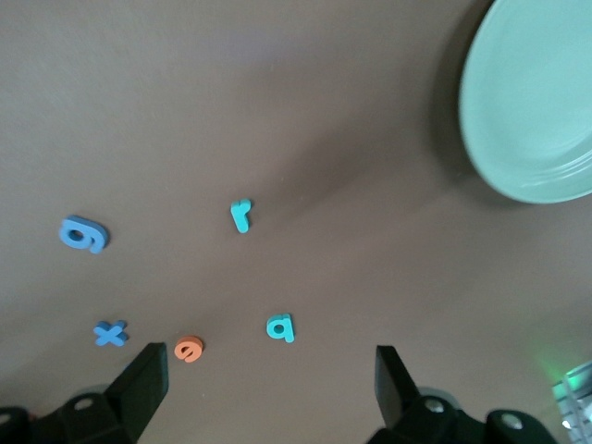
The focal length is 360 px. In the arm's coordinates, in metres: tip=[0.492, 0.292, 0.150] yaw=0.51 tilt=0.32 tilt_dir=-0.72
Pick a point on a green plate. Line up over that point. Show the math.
Green plate: at (527, 76)
Where the gripper would land: (263, 219)
Offset right in the image: about 0.212 m
Offset up in the image: about 0.113 m
Image right, in the arm's axes = (cos(yaw), sin(yaw)) = (cos(0.51), sin(0.51)) = (0.873, 0.488)
Image up, in the arm's axes = (-sin(yaw), cos(yaw)) = (-0.488, 0.873)
Move = offset right * image right + offset up * image up = 0.212 * (0.873, 0.488) + 0.113 * (-0.488, 0.873) = (0.130, 0.202) m
Goal = tip + move = (0.492, 0.292) + (0.130, 0.202) = (0.622, 0.494) m
Length of the move = sqrt(0.130^2 + 0.202^2) = 0.240 m
Already lined up (within 0.02 m)? 0.240 >= 0.02, so no
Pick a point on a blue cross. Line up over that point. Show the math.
Blue cross: at (109, 333)
Where the gripper would land: (263, 219)
Offset right in the image: about -0.148 m
Offset up in the image: about -0.104 m
Image right, in the arm's axes = (cos(yaw), sin(yaw)) = (cos(0.51), sin(0.51)) = (0.873, 0.488)
Image up, in the arm's axes = (-sin(yaw), cos(yaw)) = (-0.488, 0.873)
Move = offset right * image right + offset up * image up = -0.148 * (0.873, 0.488) + (-0.104) * (-0.488, 0.873) = (-0.078, -0.163) m
Goal = tip + move = (0.492, 0.292) + (-0.078, -0.163) = (0.414, 0.129) m
Length of the move = sqrt((-0.078)^2 + (-0.163)^2) = 0.181 m
Already lined up (within 0.02 m)? 0.181 >= 0.02, so no
